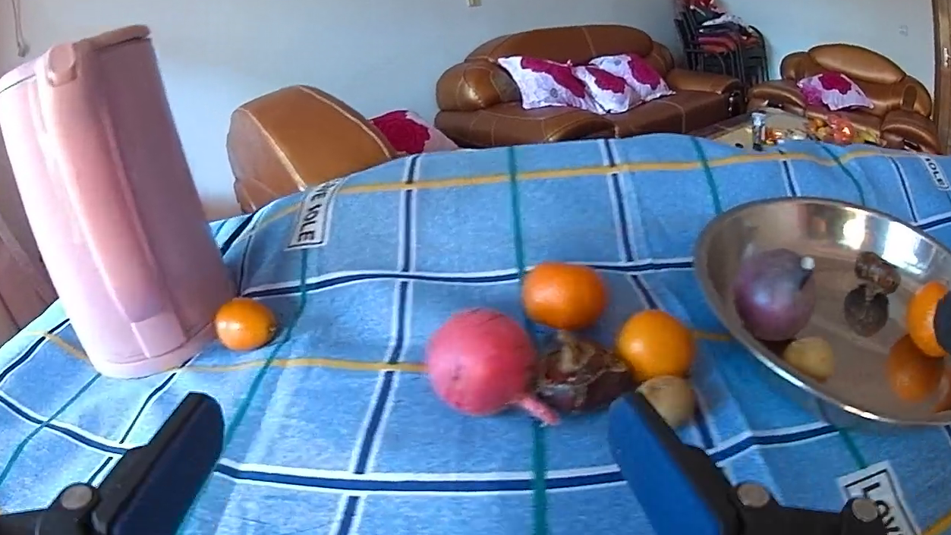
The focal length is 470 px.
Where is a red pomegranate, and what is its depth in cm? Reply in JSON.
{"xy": [482, 363], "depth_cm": 19.6}
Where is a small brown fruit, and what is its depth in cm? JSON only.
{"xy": [669, 398], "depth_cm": 17.3}
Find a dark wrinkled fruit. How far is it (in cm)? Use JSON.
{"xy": [582, 371], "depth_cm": 19.5}
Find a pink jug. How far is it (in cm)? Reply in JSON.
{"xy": [108, 200], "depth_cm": 19.3}
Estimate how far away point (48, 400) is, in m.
0.254
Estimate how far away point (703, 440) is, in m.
0.167
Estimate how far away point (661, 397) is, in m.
0.174
